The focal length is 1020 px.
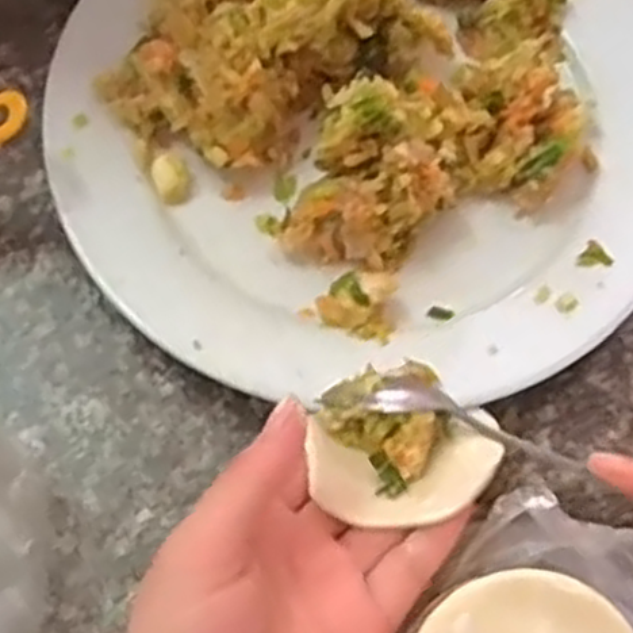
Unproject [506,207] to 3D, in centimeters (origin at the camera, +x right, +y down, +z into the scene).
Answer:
(7.5, -4.3, 40.7)

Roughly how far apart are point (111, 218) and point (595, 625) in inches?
8.83

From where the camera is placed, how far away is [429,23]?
40.8 cm

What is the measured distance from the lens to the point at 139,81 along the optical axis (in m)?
0.396

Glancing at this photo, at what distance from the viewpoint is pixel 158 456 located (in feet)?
1.227

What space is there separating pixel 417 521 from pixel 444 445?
3.0cm

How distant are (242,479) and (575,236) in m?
0.185

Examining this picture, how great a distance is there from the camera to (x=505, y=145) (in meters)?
0.395

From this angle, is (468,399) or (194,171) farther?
(194,171)

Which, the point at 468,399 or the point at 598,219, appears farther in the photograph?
the point at 598,219

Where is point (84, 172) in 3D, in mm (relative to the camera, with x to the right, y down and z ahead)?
(-89, -55, 394)

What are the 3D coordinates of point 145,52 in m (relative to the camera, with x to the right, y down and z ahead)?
(-0.065, -0.099, 0.391)

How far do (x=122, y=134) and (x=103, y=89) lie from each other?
18mm

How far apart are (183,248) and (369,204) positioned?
2.93 inches

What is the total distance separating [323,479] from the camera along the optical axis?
0.332 meters

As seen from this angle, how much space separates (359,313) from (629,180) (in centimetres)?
12.2

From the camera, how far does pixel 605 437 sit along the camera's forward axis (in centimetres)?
38.2

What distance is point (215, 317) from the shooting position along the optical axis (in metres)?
0.375

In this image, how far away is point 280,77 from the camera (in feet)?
1.291

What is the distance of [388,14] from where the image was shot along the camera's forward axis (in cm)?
41.0
